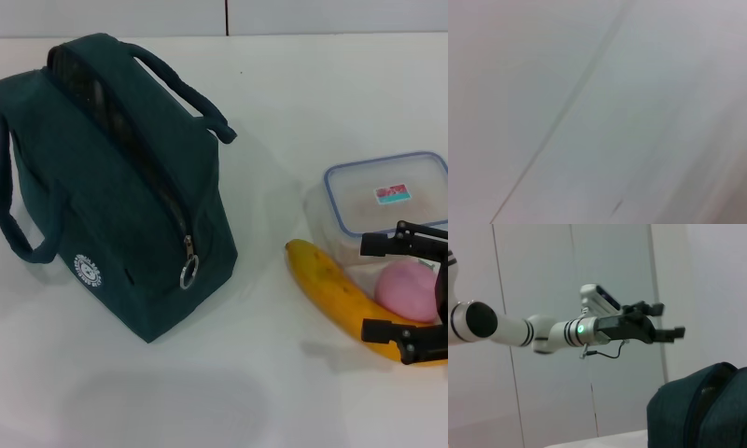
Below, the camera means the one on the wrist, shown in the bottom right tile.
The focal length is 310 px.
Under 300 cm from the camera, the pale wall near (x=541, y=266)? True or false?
True.
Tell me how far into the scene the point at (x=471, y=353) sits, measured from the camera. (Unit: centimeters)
153.6 cm.
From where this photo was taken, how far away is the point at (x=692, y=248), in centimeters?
102.9 cm.
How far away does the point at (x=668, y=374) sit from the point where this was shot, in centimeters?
152.2 cm.
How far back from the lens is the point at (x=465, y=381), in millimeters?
1543 mm.
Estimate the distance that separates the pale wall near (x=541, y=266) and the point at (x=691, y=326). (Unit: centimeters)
78.2 cm.
